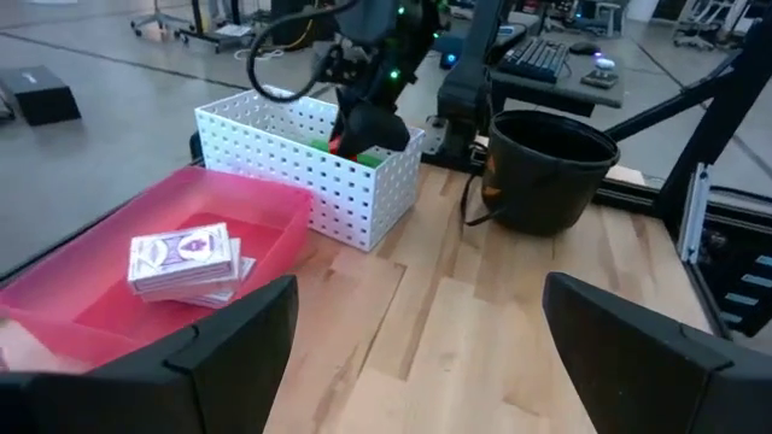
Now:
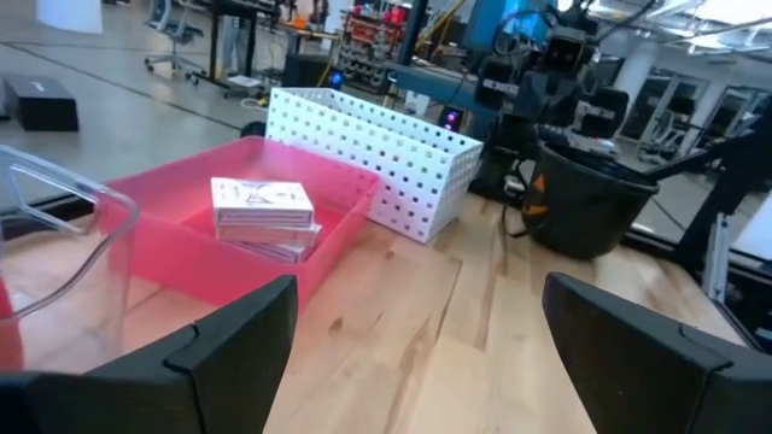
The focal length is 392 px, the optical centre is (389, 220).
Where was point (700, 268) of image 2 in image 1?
[679, 221]
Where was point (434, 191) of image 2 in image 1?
[365, 204]
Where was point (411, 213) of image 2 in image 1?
[350, 225]
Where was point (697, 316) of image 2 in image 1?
[660, 287]
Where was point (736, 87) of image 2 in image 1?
out of view
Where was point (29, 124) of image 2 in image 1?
[32, 120]
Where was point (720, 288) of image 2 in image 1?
[694, 248]
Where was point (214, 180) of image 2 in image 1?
[134, 241]
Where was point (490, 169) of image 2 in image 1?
[451, 140]
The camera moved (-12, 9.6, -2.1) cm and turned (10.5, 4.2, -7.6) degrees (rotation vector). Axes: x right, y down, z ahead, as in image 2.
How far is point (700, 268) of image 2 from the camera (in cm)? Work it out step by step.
Same point in image 1: (679, 221)
Lens distortion: small
Without the rotation = (679, 221) rotated by (-10.5, -4.2, 7.6) degrees = (636, 328)
Parallax in x = 636 - 700 = -64 px
Pixels from centre = 636 - 389 = 247 px
Depth = (focal length * move right - pixels from centre * move ahead) / parallax = (392 * (-12) - 247 * (-2.1)) / (-64) = (-4704 - (-518.7)) / (-64) = -4185.3 / (-64) = 65.4 cm
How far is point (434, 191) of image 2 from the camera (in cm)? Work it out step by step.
Same point in image 1: (365, 204)
Lens distortion: small
Without the rotation = (365, 204) rotated by (-10.5, -4.2, 7.6) degrees = (333, 271)
Parallax in x = 333 - 434 = -101 px
Pixels from centre = 333 - 389 = -56 px
Depth = (focal length * move right - pixels from centre * move ahead) / parallax = (392 * (-12) - (-56) * (-2.1)) / (-101) = (-4704 - 117.6) / (-101) = -4821.6 / (-101) = 47.7 cm
